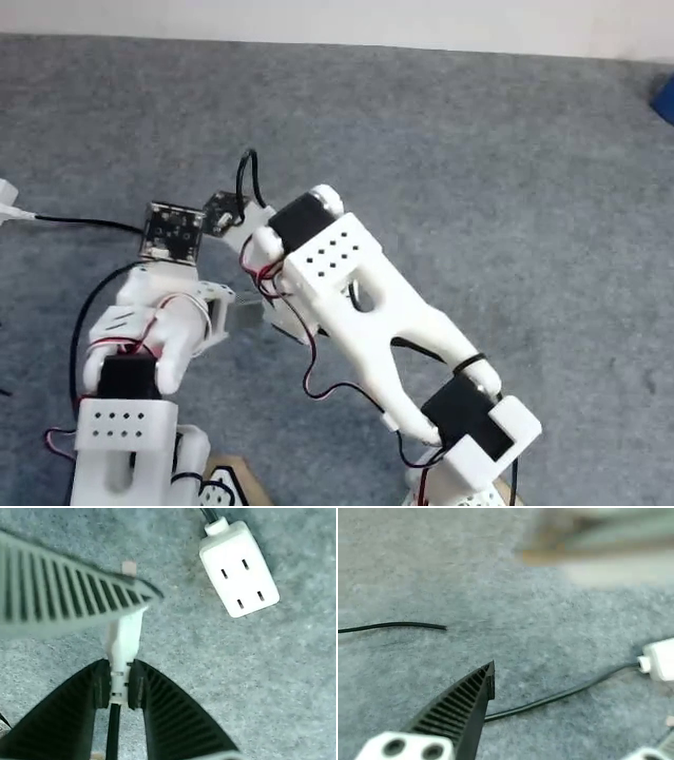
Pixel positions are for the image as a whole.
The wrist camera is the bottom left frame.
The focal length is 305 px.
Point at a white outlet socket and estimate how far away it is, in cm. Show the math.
Location: (239, 578)
Opposite edges: (216, 522), (255, 610)
Span in the image = √((255 - 216)² + (610 - 522)²) = 96 px
Physical span ≈ 5.5 cm
Depth = focal length × physical span / span in the image = 305 × 5.5 / 96 = 17.5 cm
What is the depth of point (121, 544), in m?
0.181
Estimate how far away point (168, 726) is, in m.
0.093
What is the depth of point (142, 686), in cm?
11.5
